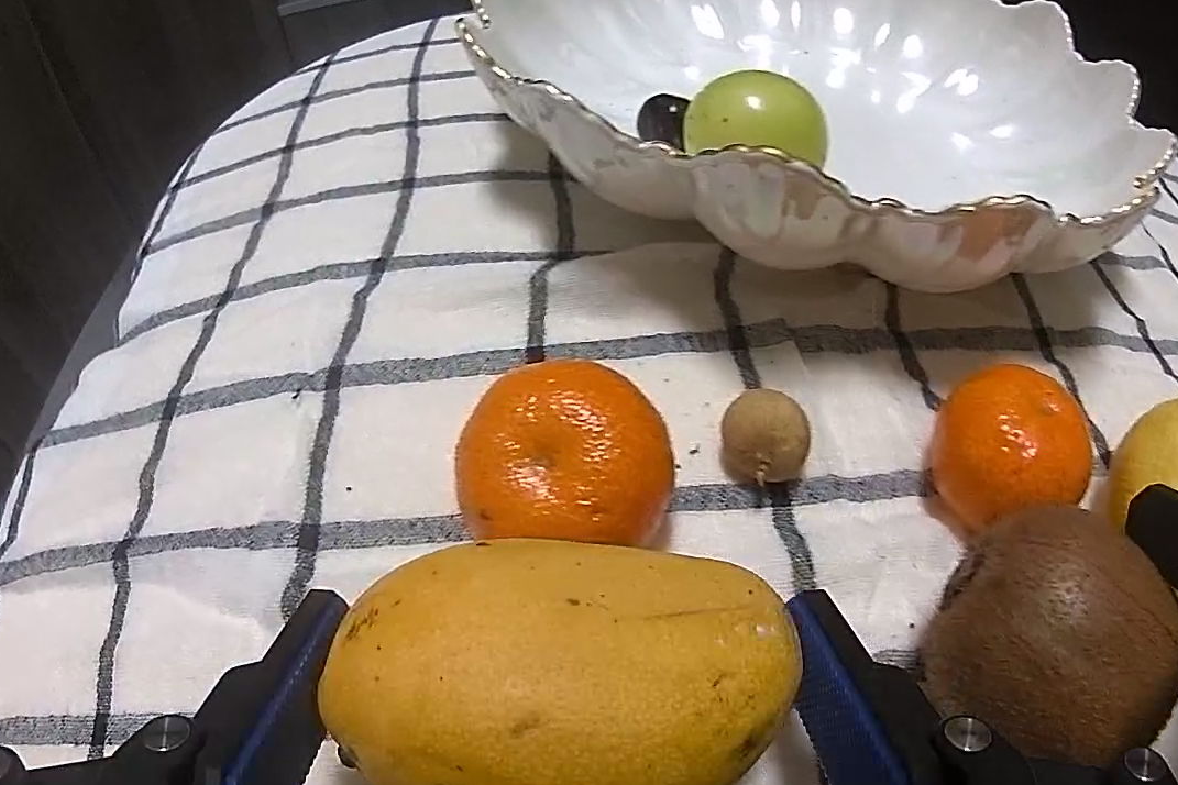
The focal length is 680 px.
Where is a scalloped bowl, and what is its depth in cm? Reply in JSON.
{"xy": [957, 222], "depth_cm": 13.9}
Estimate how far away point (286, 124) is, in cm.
30.7
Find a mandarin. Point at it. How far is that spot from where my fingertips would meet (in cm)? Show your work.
Where the fingertips would meet: at (563, 595), depth ≈ 13.1 cm
Mandarin: at (563, 449), depth ≈ 13.3 cm
Ahead = object depth − fingertip depth = 13.3 − 13.1 = 0.2 cm
Right of the fingertips ≈ 0.0 cm
Down from the fingertips ≈ -2.9 cm
Straight-line distance = √(ahead² + right² + down²) = √(0.2² + 0.0² + (-2.9)²) = 2.9 cm
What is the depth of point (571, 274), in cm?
21.5
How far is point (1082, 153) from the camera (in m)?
0.205
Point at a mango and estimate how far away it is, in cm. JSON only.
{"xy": [558, 684], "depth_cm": 8.4}
